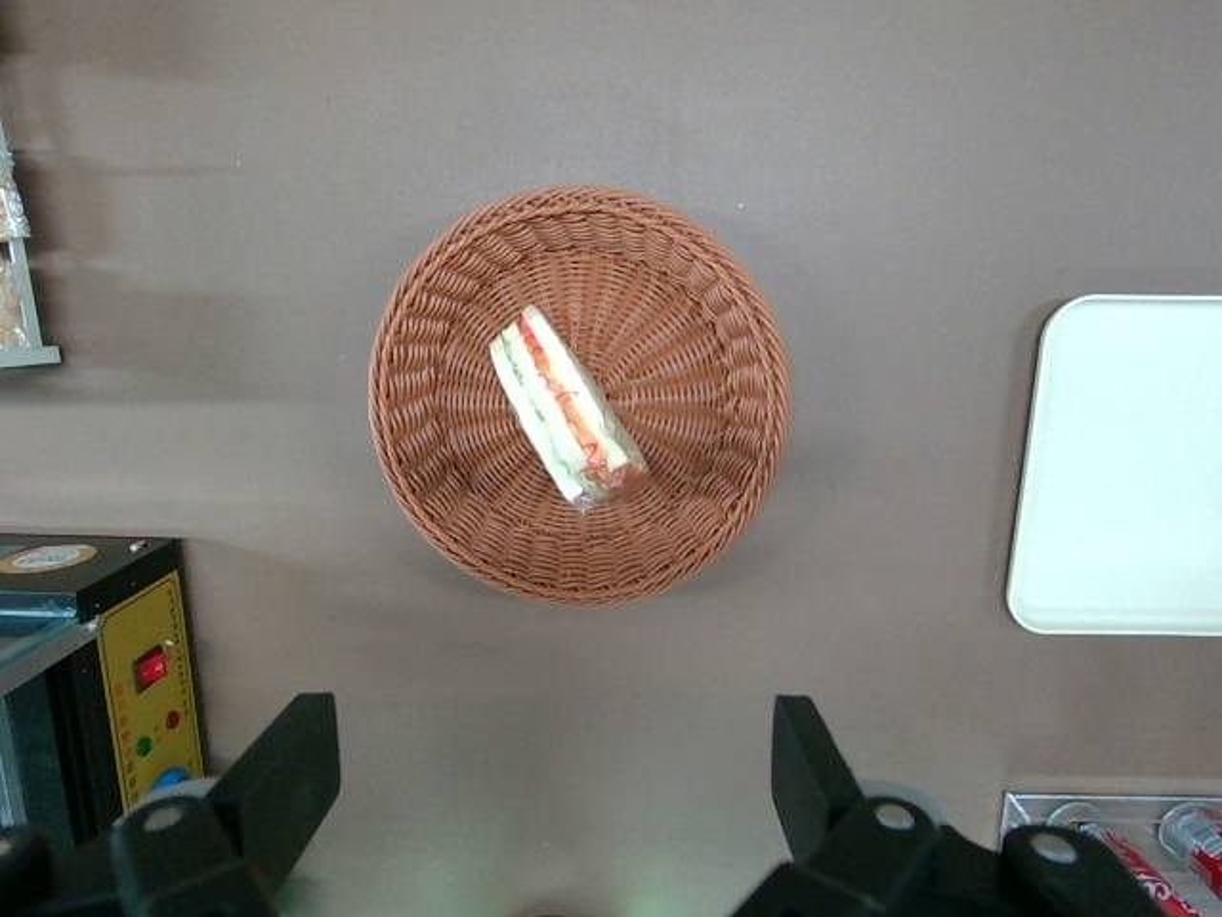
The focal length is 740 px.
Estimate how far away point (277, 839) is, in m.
0.12
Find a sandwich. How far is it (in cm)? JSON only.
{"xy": [568, 409], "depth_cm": 47.6}
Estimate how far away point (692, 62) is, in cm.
51.6
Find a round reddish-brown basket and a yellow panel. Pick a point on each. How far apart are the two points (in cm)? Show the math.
Round reddish-brown basket: at (459, 478), depth ~ 56.9 cm
Yellow panel: at (144, 688), depth ~ 55.3 cm
Offset in the image plane ~ 28.3 cm
Depth offset = 56.9 - 55.3 = 1.6 cm
Distance = sqrt(offset in the image plane**2 + depth offset**2) = sqrt(28.3**2 + 1.6**2) = 28.3 cm
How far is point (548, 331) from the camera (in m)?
0.51
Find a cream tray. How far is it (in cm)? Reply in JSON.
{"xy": [1127, 469], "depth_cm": 56.8}
